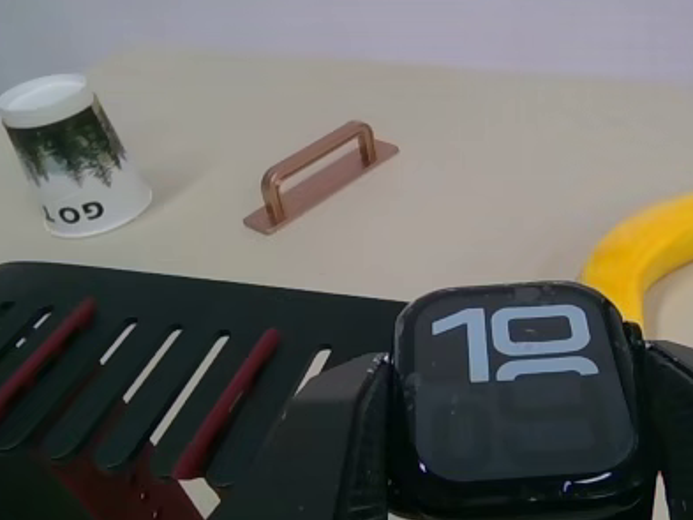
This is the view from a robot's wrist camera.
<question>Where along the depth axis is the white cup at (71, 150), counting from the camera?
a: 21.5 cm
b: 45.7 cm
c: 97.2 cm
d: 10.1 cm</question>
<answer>b</answer>
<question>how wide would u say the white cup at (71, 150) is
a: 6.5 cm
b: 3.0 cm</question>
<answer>a</answer>
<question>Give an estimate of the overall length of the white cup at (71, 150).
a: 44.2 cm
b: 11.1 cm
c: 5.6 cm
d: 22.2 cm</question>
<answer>b</answer>
